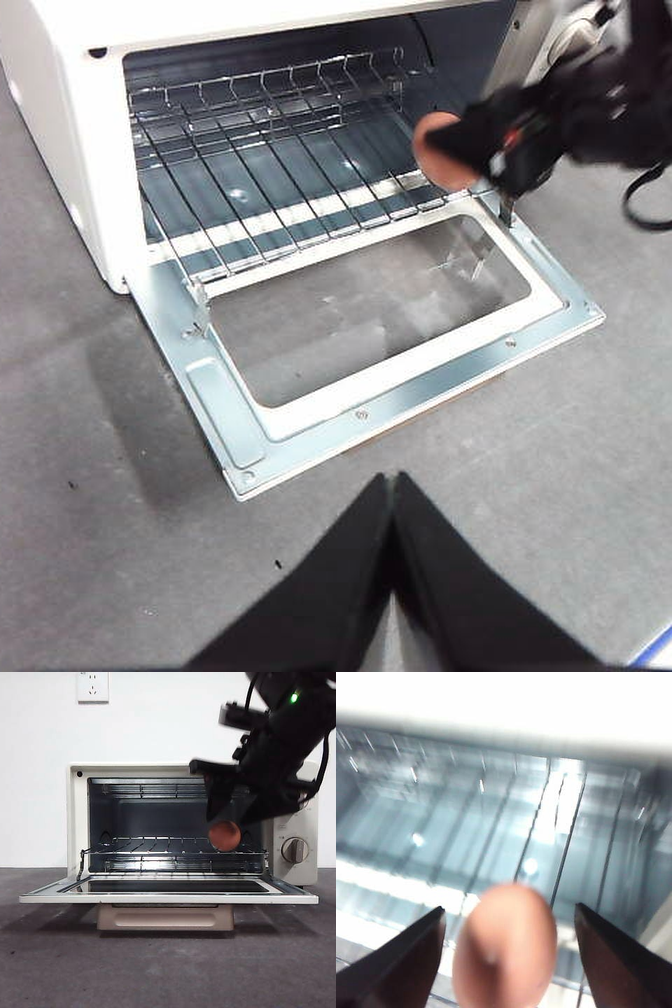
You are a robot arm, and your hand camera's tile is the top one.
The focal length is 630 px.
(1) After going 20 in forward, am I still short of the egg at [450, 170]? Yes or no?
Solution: no
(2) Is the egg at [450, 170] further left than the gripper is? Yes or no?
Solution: no
